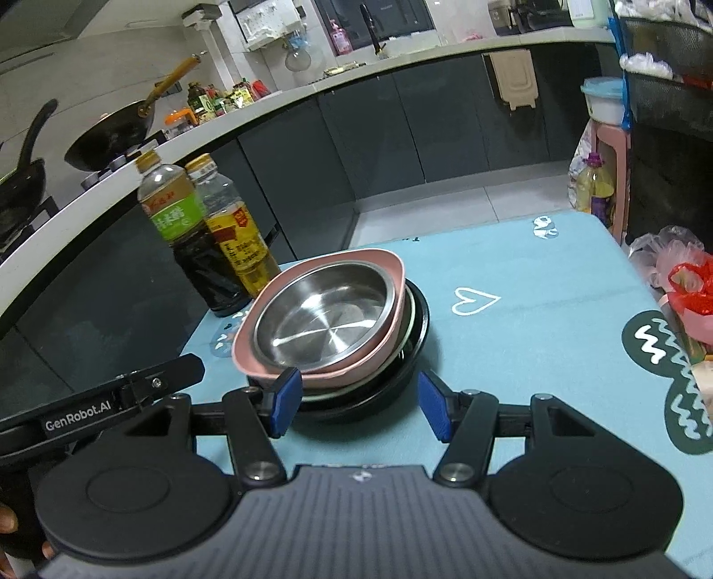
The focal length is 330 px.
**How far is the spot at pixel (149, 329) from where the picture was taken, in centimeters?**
~50.8 centimeters

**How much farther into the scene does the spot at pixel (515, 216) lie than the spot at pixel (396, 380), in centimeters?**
~109.9 centimeters

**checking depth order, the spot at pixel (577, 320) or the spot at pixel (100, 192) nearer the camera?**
the spot at pixel (577, 320)

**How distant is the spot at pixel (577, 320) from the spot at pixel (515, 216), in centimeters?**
~124.0 centimeters

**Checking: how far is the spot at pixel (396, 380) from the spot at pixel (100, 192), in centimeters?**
~53.6 centimeters

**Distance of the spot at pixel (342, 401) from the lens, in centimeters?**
~22.5 centimeters

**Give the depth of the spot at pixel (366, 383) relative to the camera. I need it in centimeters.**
~22.2 centimeters

